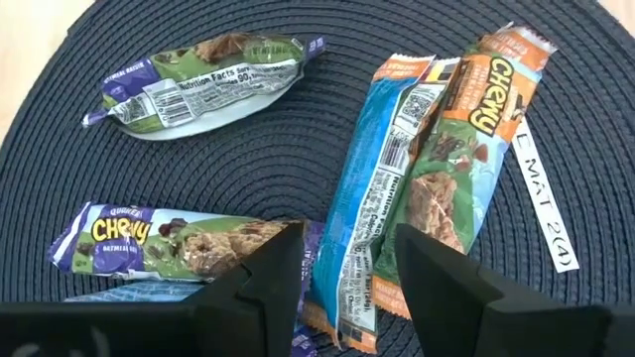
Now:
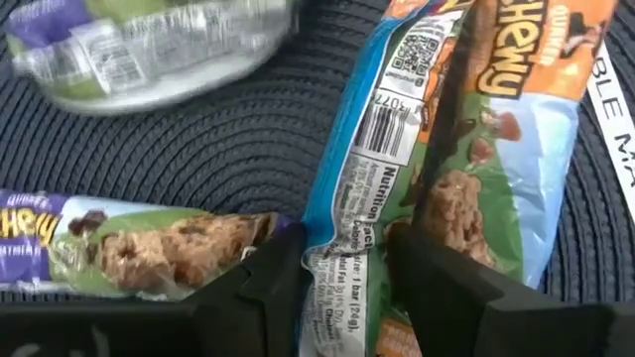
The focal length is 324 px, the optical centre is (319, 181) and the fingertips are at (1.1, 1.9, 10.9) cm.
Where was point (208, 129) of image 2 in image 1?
[239, 155]
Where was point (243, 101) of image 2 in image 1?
[265, 135]
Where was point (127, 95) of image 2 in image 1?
[180, 129]
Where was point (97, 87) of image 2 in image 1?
[159, 125]
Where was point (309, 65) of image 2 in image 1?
[312, 109]
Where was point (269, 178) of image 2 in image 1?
[284, 190]
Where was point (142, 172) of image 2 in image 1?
[189, 186]
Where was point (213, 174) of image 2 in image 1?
[243, 188]
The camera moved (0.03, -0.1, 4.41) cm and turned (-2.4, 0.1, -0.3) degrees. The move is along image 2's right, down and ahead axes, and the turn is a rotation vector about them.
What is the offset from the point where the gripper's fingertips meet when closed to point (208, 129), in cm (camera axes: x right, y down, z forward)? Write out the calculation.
In image 1: (239, 155)
Lens distortion: small
Without the rotation = (239, 155) rotated by (2.4, -0.1, 0.3) degrees = (238, 141)
Disparity in x = 238 - 208 = 30 px
Pixels from centre = 238 - 319 = -81 px
Depth = (focal length * move right - pixels from centre * move ahead) / disparity = (324 * 0.03 - (-81) * 4.41) / 30 = (9.72 - (-357.21)) / 30 = 366.93 / 30 = 12.2 cm
Right of the camera = (x - centre x) * depth / focal length = (208 - 319) * 12.2 / 324 = -4.2 cm
Down from the camera = (y - centre y) * depth / focal length = (129 - 181) * 12.2 / 324 = -2.0 cm
From the fingertips = (right, down, depth) - fingertips = (-4.2, -2.0, 12.2) - (1.1, 1.9, 10.9) = (-5.3, -3.9, 1.3) cm
Between the fingers? no
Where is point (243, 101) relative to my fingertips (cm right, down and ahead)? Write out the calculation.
In image 1: (265, 135)
Lens distortion: small
Without the rotation = (265, 135) rotated by (2.4, -0.1, 0.3) degrees = (264, 121)
Disparity in x = 264 - 243 = 21 px
Pixels from centre = 264 - 319 = -55 px
Depth = (focal length * move right - pixels from centre * move ahead) / disparity = (324 * 0.03 - (-55) * 4.41) / 21 = (9.72 - (-242.55)) / 21 = 252.27 / 21 = 12.0 cm
Right of the camera = (x - centre x) * depth / focal length = (243 - 319) * 12.0 / 324 = -2.8 cm
Down from the camera = (y - centre y) * depth / focal length = (101 - 181) * 12.0 / 324 = -3.0 cm
From the fingertips = (right, down, depth) - fingertips = (-2.8, -3.0, 12.0) - (1.1, 1.9, 10.9) = (-3.9, -4.9, 1.1) cm
Between the fingers? no
